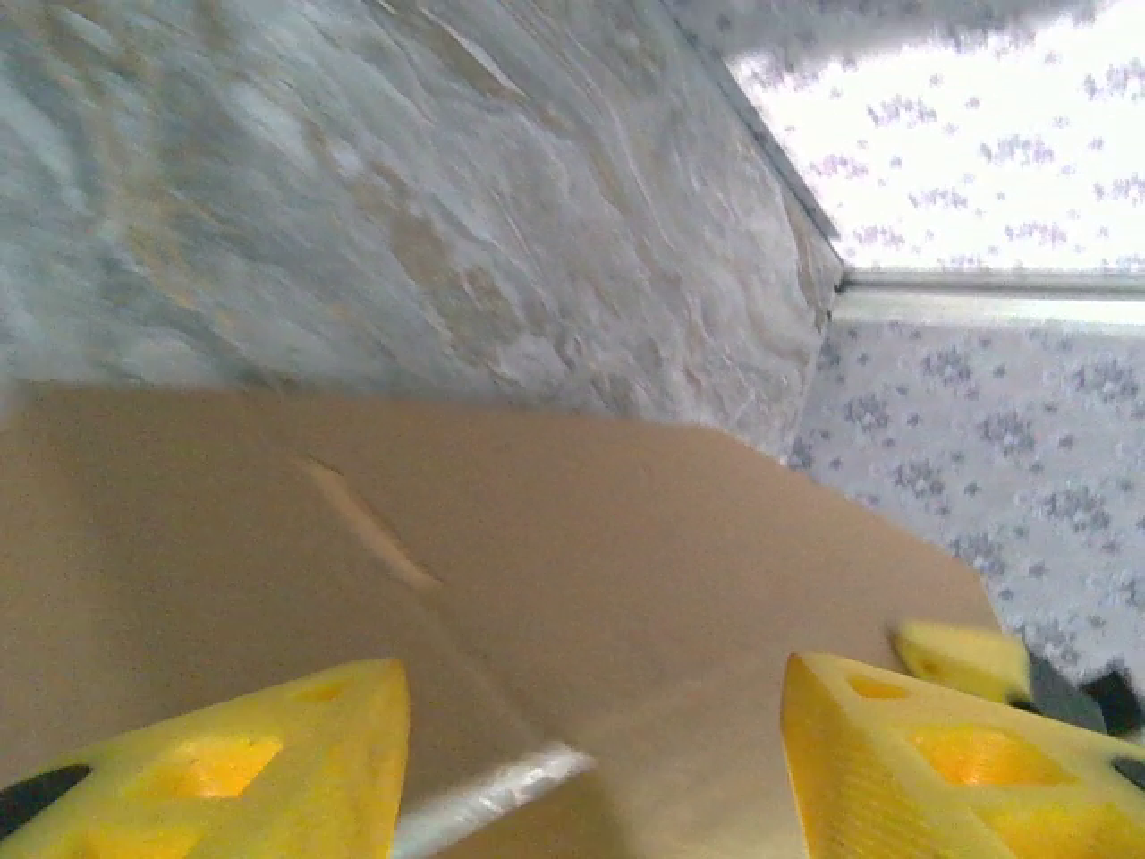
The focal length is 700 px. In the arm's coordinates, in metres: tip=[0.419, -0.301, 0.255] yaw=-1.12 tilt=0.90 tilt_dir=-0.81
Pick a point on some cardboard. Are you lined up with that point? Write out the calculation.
Cardboard: pixel (602, 586)
Going straight down, the gripper lands at: (178, 496)
Error right in the image ≈ 0.081 m
Error up in the image ≈ -0.032 m
Image right, in the arm's axes = (cos(yaw), sin(yaw)) = (cos(-1.12), sin(-1.12)) = (0.436, -0.900)
Image up, in the arm's axes = (-sin(yaw), cos(yaw)) = (0.900, 0.436)
Move = error right * image right + error up * image up = 0.081 * (0.436, -0.900) + (-0.032) * (0.900, 0.436) = (0.007, -0.087) m
Target = tip + move = (0.419, -0.301) + (0.007, -0.087) = (0.426, -0.388) m
Distance to move = sqrt(0.007^2 + (-0.087)^2) = 0.087 m
Lined up (within 0.02 m)? 0.087 >= 0.02, so no
